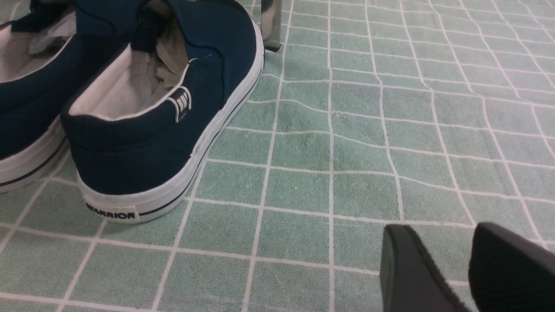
Operator: Distance to pixel (523, 137) exceeds distance to pixel (34, 220) by how much? (in centimetres) Say it as you would aloud.
Robot: eleven centimetres
Operator: Can you measure pixel (523, 137) to pixel (389, 38)? (in centimetres) Say it as you would aloud.
Robot: twenty centimetres
Operator: What is the depth value of pixel (19, 195)? (in centimetres) Say it as you would aloud.
Robot: twenty-six centimetres
Operator: Let me know the depth of pixel (197, 118). (in centimetres) Say it as you would aloud.
Robot: twenty-seven centimetres
Operator: What's the as-the-crow-flies distance from pixel (166, 240) to pixel (34, 220)? (in centimetres) Say it as you would aloud.
Robot: eight centimetres
Operator: Estimate the camera's range to pixel (166, 240). (in centimetres) Say it as you would aloud.
Robot: twenty-five centimetres
Operator: Estimate the camera's range to pixel (173, 286). (in centimetres) Say it as you would aloud.
Robot: twenty-three centimetres
